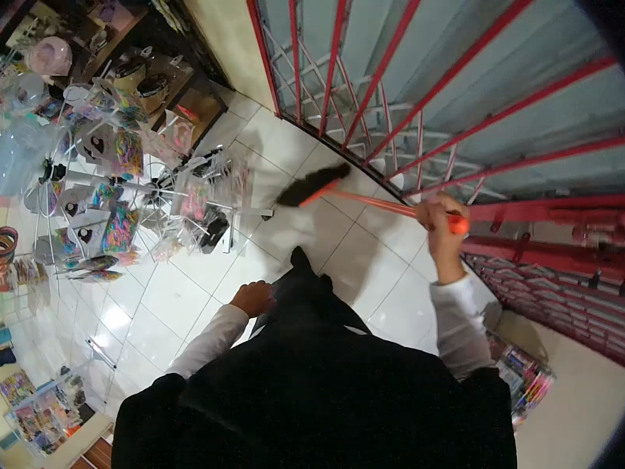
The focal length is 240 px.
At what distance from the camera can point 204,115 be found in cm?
112.4

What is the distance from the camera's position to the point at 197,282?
122.1 cm

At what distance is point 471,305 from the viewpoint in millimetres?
293

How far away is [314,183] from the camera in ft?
3.949

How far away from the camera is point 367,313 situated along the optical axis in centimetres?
122.5

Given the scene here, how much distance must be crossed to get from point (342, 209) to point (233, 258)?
0.625m

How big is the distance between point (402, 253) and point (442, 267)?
101.1 centimetres

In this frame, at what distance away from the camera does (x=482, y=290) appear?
1.261 meters

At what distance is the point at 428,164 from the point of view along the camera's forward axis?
97.9 cm

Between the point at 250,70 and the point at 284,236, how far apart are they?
0.836m

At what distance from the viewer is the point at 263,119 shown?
120.3 centimetres

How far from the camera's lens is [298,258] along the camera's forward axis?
1.241 meters

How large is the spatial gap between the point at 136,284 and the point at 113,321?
452 millimetres

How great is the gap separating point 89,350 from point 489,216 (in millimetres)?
2710

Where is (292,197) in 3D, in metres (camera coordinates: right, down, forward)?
(-0.099, -0.185, 1.198)

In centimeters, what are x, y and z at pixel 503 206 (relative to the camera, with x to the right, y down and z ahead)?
(65.5, -10.0, 62.3)

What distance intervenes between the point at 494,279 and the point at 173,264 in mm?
1927

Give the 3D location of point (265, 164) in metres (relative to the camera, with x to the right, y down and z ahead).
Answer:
(-0.243, -0.369, 1.219)

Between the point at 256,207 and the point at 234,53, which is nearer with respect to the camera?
the point at 234,53
